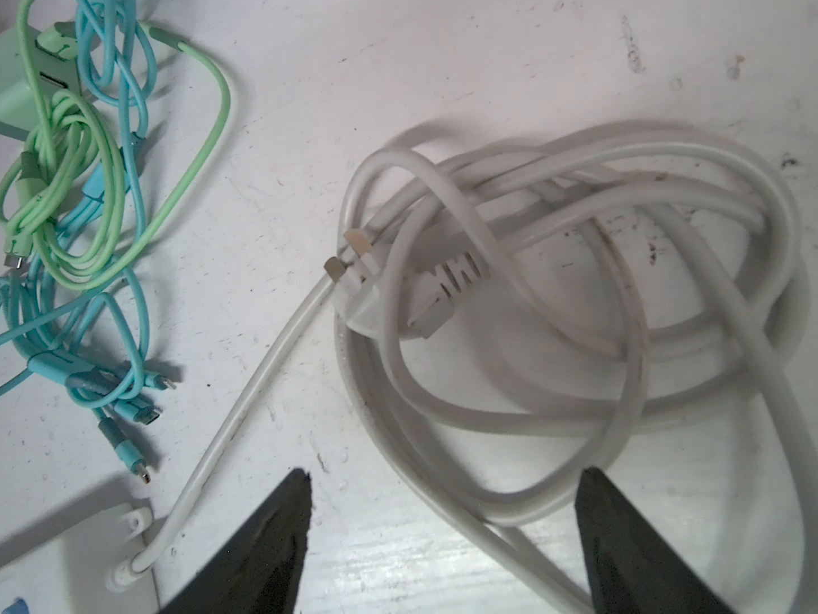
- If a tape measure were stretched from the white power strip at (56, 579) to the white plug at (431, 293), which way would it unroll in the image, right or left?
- right
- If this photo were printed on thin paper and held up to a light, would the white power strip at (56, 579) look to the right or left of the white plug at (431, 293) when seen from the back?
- right
